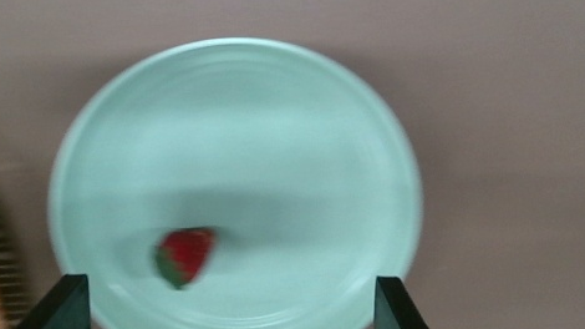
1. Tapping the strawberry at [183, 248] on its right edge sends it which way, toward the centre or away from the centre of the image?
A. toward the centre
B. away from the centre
B. away from the centre
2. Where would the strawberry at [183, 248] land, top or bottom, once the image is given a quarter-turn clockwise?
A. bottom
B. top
B. top
